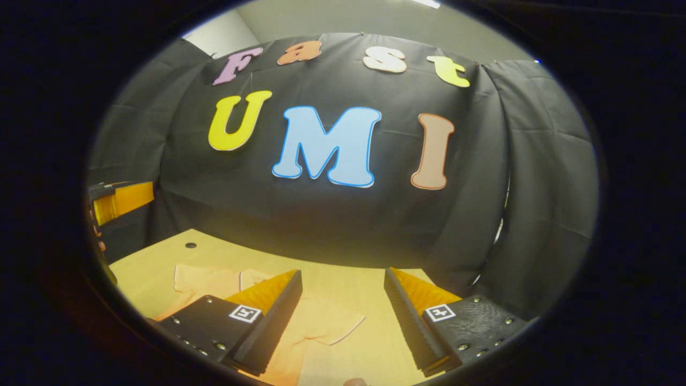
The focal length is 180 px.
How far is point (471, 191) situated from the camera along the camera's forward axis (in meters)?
0.523

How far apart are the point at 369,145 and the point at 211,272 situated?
69.9cm

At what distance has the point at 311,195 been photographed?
561 millimetres

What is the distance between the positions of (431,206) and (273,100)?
0.763 m

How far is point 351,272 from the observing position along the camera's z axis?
0.575 meters

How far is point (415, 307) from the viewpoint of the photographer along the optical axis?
74 millimetres

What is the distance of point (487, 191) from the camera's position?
512mm

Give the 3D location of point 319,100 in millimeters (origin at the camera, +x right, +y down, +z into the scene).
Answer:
(-89, -402, 527)

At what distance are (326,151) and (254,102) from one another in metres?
0.413

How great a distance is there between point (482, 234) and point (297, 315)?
2.360ft

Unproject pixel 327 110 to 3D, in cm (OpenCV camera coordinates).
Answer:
(-5.7, -34.6, 52.7)

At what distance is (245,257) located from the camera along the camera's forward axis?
533 mm

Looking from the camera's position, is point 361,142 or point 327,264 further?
point 327,264

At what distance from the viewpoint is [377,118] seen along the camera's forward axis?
512mm

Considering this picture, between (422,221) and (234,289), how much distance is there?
67.3 centimetres

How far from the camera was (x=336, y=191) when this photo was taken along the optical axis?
1.823 ft

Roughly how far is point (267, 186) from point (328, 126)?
12.30 inches

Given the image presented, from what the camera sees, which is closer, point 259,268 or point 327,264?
point 259,268

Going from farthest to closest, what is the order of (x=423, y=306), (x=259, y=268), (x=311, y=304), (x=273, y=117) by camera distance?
(x=273, y=117) > (x=259, y=268) > (x=311, y=304) > (x=423, y=306)

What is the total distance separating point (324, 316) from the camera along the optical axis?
13.23 inches

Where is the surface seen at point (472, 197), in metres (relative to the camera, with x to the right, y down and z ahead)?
(0.495, -0.001, 0.523)

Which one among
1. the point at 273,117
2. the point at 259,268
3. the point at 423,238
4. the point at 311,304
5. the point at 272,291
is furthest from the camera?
the point at 423,238

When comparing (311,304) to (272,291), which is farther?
(311,304)
